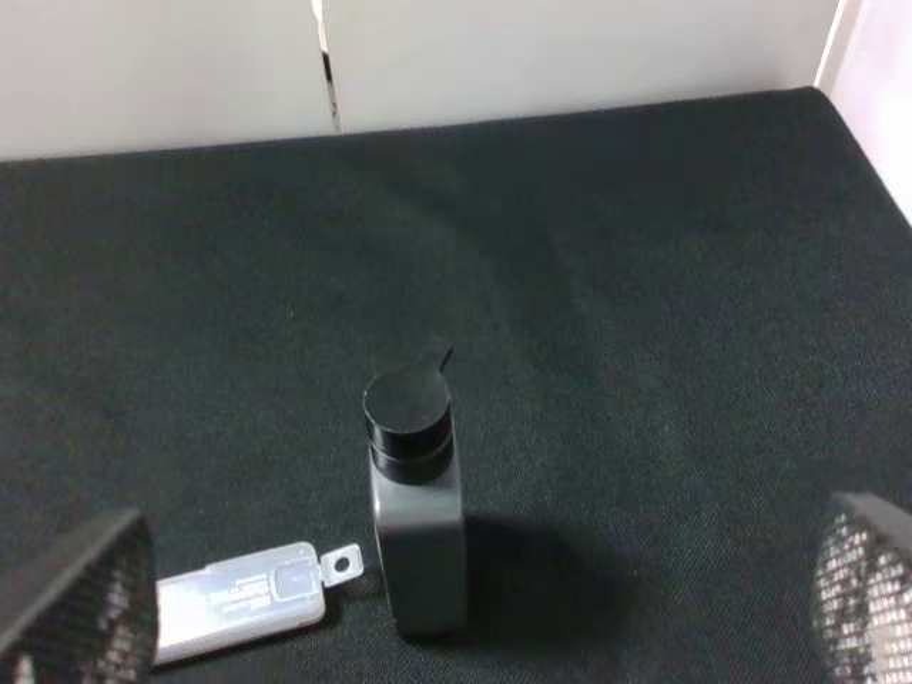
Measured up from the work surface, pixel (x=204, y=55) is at 6.8 centimetres.
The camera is 36.7 centimetres above the work surface.
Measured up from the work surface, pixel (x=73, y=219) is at 0.0 centimetres.
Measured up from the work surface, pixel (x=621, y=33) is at 5.4 centimetres.
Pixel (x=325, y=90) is 3.2 centimetres above the work surface.
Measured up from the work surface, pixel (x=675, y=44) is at 4.1 centimetres.
